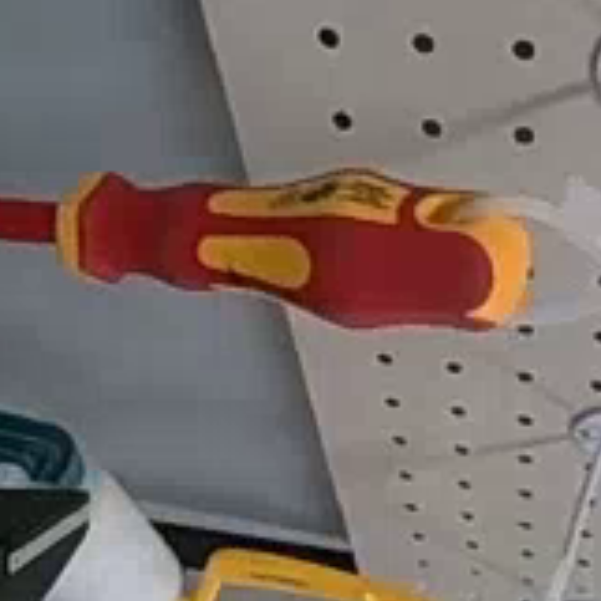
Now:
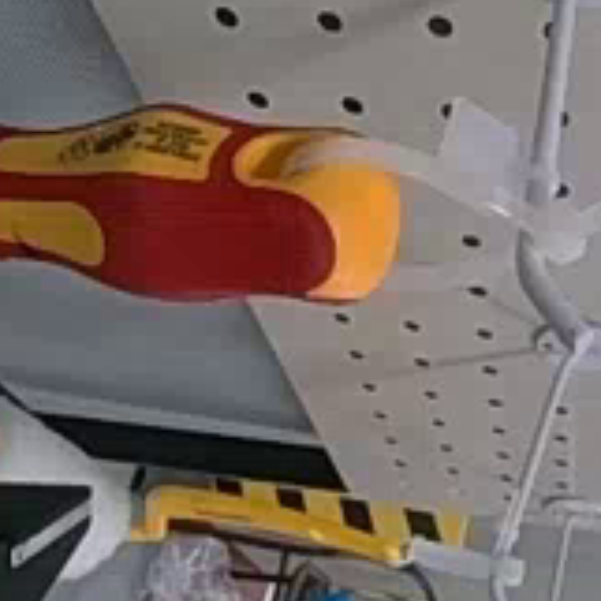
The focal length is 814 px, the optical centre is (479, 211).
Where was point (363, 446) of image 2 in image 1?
[390, 542]
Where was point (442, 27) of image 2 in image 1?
[525, 137]
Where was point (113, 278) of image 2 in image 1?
[311, 297]
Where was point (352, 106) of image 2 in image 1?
hidden
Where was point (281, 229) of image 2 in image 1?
[455, 261]
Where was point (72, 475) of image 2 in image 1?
[140, 536]
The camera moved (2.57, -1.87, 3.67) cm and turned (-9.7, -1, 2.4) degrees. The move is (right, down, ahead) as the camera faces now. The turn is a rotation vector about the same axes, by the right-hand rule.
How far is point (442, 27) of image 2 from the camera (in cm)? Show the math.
In image 1: (525, 137)
Lens distortion: small
Corrected for the turn = (525, 137) rotated by (9.7, 1, -2.4) degrees = (535, -8)
Shift in x = 535 - 442 = 93 px
Pixels from centre = 535 - 479 = 56 px
Depth = (focal length · move right - pixels from centre · move ahead) / shift = (814 · 2.57 - 56 · 3.67) / 93 = (2091.98 - 205.52) / 93 = 1886.46 / 93 = 20.3 cm
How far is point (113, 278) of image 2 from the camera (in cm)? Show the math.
In image 1: (311, 297)
Lens distortion: small
Corrected for the turn = (311, 297) rotated by (9.7, 1, -2.4) degrees = (327, 165)
Shift in x = 327 - 113 = 214 px
Pixels from centre = 327 - 479 = -152 px
Depth = (focal length · move right - pixels from centre · move ahead) / shift = (814 · 2.57 - (-152) · 3.67) / 214 = (2091.98 - (-557.84)) / 214 = 2649.82 / 214 = 12.4 cm
